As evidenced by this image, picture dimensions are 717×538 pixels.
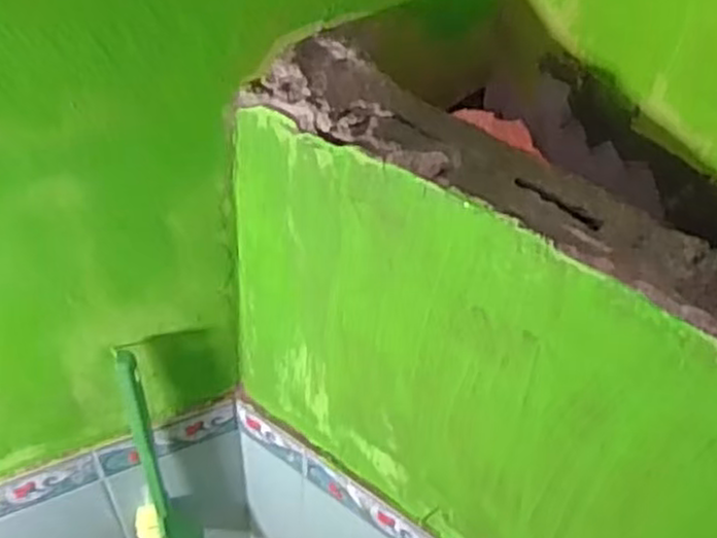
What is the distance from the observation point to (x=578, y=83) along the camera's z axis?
0.658m

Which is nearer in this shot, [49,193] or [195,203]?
[49,193]

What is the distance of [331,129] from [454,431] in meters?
0.298

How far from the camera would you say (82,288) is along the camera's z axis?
728 millimetres

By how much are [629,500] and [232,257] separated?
1.391ft

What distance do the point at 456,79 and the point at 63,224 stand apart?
37.4cm

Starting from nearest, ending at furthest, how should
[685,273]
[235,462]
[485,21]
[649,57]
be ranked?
1. [685,273]
2. [649,57]
3. [485,21]
4. [235,462]

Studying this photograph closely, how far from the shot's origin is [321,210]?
26.09 inches

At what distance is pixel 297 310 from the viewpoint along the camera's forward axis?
0.782 metres

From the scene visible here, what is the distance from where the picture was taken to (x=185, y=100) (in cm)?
63.1

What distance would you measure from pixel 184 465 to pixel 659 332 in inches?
28.05

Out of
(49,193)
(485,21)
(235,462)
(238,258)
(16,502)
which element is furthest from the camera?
(235,462)

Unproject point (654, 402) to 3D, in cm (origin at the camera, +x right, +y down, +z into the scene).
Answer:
(20.2, 9.1, 54.1)

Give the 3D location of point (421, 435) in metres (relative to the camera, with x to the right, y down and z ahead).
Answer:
(0.061, 0.161, 0.764)

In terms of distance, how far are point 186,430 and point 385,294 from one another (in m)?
0.410

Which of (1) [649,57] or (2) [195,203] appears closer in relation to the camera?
(1) [649,57]

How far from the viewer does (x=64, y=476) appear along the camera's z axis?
0.933 meters

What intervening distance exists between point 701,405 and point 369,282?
0.278 metres

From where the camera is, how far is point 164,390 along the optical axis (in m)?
0.897

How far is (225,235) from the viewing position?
76.3cm

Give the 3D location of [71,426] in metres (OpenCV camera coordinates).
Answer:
(-0.325, 0.179, 0.890)

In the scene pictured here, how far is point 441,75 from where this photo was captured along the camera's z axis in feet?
2.354

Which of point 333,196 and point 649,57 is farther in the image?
point 333,196
